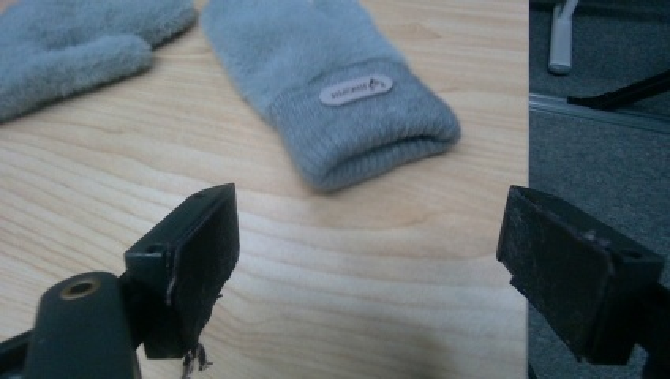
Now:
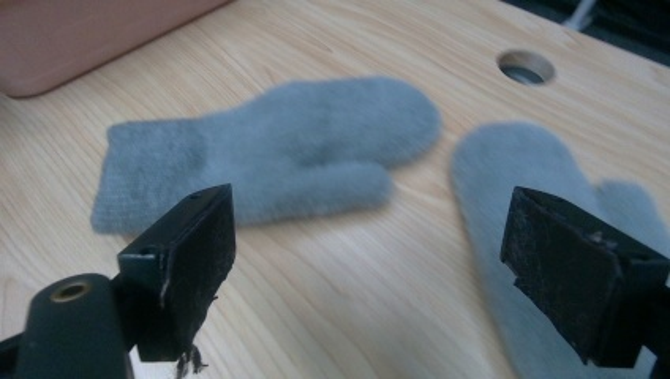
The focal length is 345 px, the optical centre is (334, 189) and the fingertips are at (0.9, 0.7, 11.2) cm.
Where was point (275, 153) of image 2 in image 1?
[14, 40]
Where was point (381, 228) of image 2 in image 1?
[150, 83]
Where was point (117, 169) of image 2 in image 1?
out of view
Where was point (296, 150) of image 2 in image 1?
[38, 36]
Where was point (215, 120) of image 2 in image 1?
out of view
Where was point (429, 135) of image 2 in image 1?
[177, 9]
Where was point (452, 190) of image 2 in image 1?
[209, 45]
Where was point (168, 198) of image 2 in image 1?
out of view
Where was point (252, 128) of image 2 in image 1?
out of view
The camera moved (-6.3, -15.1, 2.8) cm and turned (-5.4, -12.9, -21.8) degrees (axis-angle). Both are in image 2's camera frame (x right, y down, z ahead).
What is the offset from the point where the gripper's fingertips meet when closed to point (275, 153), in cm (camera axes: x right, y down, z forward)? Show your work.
Same point in image 1: (14, 40)
Lens distortion: small
Without the rotation = (14, 40) rotated by (5.4, 12.9, 21.8) degrees = (193, -62)
Shift in y = -62 - 153 = -215 px
Pixels from centre = -62 - 189 = -251 px
Depth = (focal length * move down - pixels from centre * move ahead) / shift = (345 * (-15.1) - (-251) * 2.8) / (-215) = (-5209.5 - (-702.8)) / (-215) = -4506.7 / (-215) = 21.0 cm
Right of the camera = (x - centre x) * depth / focal length = (275 - 334) * 21.0 / 345 = -3.6 cm
Down from the camera = (y - centre y) * depth / focal length = (153 - 189) * 21.0 / 345 = -2.2 cm
Offset = (right, down, depth) - fingertips = (-3.6, -2.2, 21.0) - (0.9, 0.7, 11.2) = (-4.5, -2.9, 9.8) cm
Between the fingers? no
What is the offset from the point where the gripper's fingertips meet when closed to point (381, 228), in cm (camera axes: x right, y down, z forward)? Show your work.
Same point in image 1: (150, 83)
Lens distortion: small
Without the rotation = (150, 83) rotated by (5.4, 12.9, 21.8) degrees = (288, 11)
Shift in y = 11 - 228 = -217 px
Pixels from centre = 11 - 189 = -178 px
Depth = (focal length * move down - pixels from centre * move ahead) / shift = (345 * (-15.1) - (-178) * 2.8) / (-217) = (-5209.5 - (-498.4)) / (-217) = -4711.1 / (-217) = 21.7 cm
Right of the camera = (x - centre x) * depth / focal length = (381 - 334) * 21.7 / 345 = 3.0 cm
Down from the camera = (y - centre y) * depth / focal length = (228 - 189) * 21.7 / 345 = 2.5 cm
Offset = (right, down, depth) - fingertips = (3.0, 2.5, 21.7) - (0.9, 0.7, 11.2) = (2.1, 1.8, 10.5) cm
Between the fingers? no
